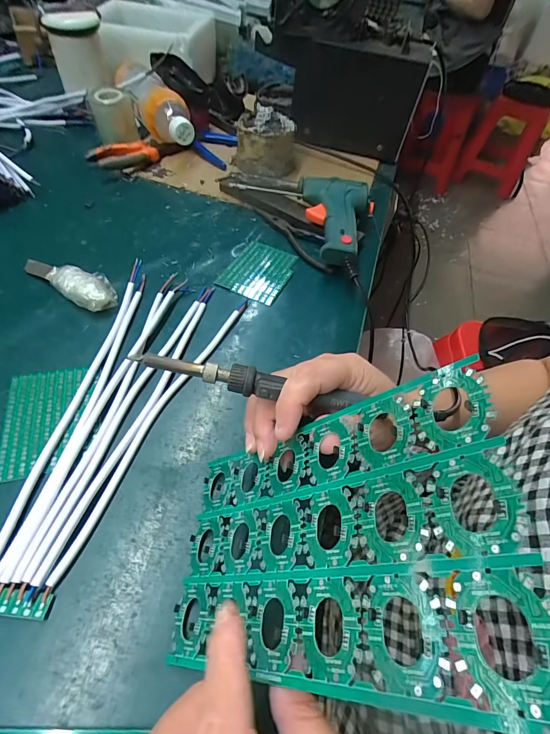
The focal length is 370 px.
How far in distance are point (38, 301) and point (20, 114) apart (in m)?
0.43

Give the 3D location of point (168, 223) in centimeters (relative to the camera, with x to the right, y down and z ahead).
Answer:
(-13.5, -18.2, 46.5)

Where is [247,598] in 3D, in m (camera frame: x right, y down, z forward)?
(-0.014, 0.120, 0.191)

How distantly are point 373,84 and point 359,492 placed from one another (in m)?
0.75

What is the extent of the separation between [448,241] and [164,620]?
2.09 m

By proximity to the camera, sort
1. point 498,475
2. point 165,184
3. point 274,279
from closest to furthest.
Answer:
point 498,475 → point 274,279 → point 165,184

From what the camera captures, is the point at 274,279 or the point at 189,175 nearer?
the point at 274,279

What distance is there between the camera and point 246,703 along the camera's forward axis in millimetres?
128

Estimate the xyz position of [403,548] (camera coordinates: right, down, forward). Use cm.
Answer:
(5.0, 7.1, 14.3)

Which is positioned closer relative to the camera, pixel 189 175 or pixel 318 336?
pixel 318 336

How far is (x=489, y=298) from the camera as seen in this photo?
182.4 cm

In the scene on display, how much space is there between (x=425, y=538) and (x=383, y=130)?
95.6 centimetres

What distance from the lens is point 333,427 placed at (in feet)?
0.67

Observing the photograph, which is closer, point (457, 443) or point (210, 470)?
point (457, 443)

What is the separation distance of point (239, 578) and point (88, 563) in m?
0.11

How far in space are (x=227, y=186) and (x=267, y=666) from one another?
0.50 meters

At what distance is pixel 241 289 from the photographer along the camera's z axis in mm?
404

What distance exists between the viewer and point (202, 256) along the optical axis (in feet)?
1.42

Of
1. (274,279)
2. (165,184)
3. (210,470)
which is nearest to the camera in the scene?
(210,470)

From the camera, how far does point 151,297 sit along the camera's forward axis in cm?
39.1

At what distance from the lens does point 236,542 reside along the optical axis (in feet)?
0.72

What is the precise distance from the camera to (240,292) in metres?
0.40

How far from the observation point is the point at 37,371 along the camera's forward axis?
321 millimetres
